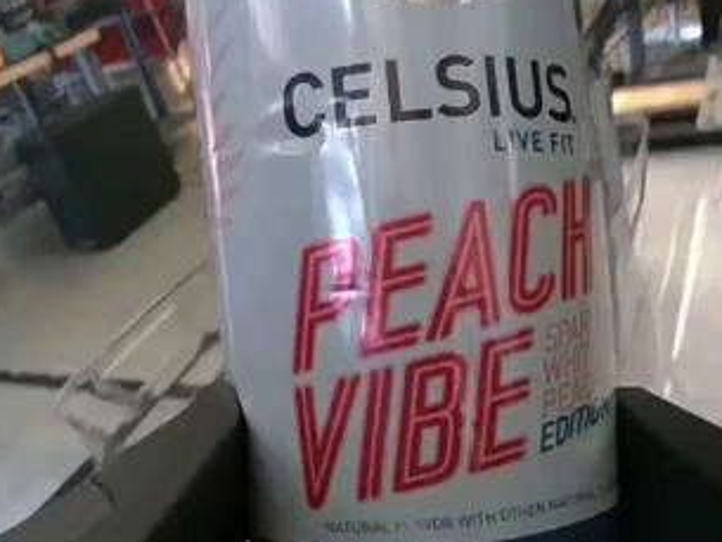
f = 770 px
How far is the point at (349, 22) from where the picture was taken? About 3.3 inches.
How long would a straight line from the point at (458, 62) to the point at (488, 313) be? It comes to 1.1 inches.
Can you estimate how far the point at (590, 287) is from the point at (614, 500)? roughly 1.0 inches
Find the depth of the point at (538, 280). Maybe 3.3 inches.
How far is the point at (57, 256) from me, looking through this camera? Roughly 149.8 inches from the viewpoint.
